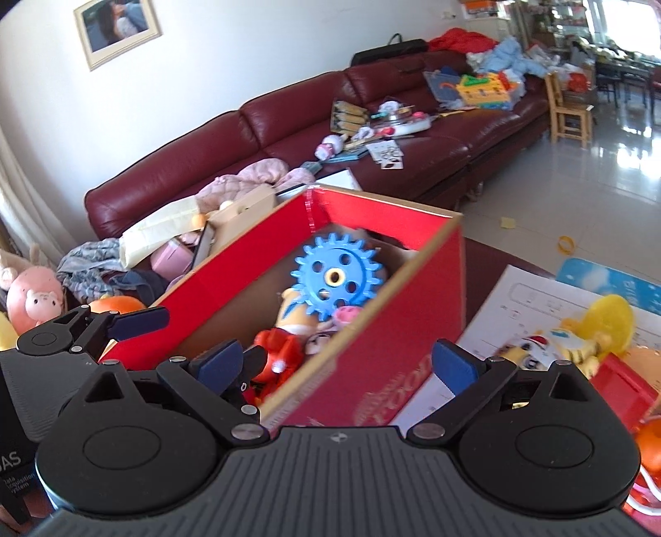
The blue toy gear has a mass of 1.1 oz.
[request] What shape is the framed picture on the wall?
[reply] The framed picture is rectangular.
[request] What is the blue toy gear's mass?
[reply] 1.1 oz
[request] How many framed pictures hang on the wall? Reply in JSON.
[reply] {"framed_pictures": 1}
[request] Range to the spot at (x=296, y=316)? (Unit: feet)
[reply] ~1.4 ft
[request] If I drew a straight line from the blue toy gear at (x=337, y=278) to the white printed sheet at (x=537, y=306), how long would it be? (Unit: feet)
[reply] ~1.1 ft
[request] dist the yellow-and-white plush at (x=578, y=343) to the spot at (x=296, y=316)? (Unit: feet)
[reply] ~1.3 ft
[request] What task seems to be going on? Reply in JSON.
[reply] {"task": "sorting toys with a box"}
